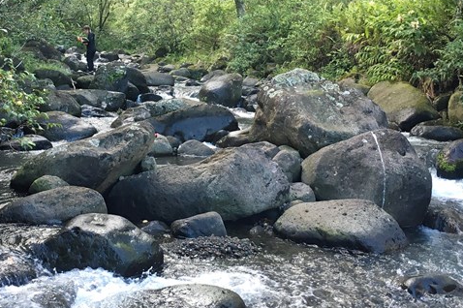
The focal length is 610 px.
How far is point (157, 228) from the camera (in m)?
7.641
